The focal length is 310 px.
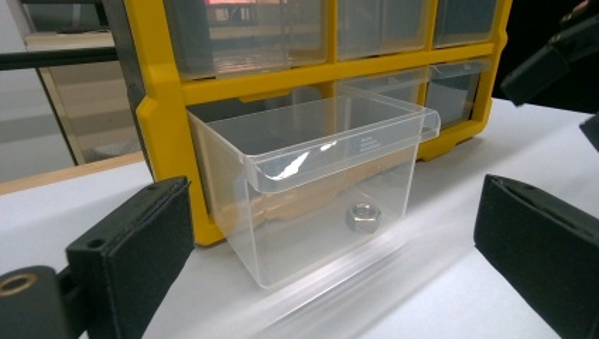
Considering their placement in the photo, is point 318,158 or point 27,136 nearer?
point 318,158

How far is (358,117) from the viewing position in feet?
0.766

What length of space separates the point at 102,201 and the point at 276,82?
0.214m

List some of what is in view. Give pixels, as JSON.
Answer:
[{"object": "pulled-out clear drawer", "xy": [318, 175]}]

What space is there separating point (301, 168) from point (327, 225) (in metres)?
0.061

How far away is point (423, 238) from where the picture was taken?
0.761 feet

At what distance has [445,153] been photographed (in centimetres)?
36.4

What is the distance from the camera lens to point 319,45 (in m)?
0.231

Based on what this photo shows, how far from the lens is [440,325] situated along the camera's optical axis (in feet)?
0.545

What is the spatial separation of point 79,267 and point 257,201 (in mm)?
93

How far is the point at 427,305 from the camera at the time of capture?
178 millimetres

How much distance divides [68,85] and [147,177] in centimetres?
99.2

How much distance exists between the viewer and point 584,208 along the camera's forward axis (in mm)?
261

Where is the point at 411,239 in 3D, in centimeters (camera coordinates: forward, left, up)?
(23.1, -8.6, -5.4)

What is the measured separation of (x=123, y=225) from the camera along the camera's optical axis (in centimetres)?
6.6

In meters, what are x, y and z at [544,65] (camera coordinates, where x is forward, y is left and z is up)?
(0.219, -0.177, 0.074)
